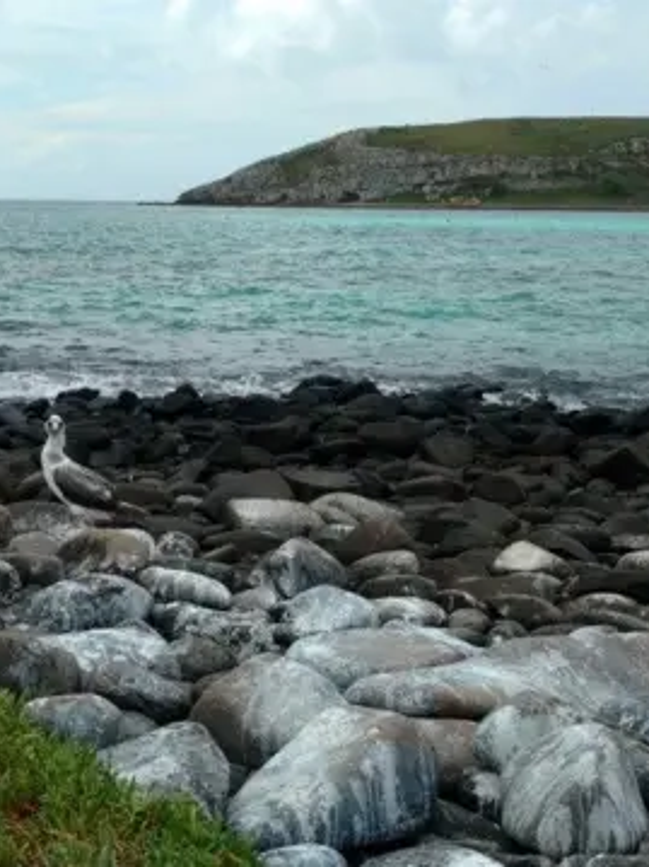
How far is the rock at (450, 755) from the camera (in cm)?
589.5
